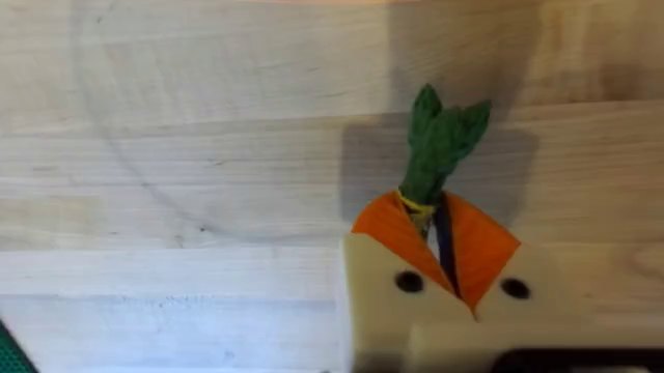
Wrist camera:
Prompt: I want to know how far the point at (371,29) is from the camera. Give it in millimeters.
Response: 185 millimeters

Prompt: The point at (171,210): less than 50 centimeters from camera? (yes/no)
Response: Yes

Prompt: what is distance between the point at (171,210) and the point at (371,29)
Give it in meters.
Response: 0.17 meters

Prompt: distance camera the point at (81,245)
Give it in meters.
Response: 0.28 meters

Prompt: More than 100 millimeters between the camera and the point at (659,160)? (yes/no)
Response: Yes

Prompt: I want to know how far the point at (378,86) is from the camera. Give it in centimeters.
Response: 20 centimeters

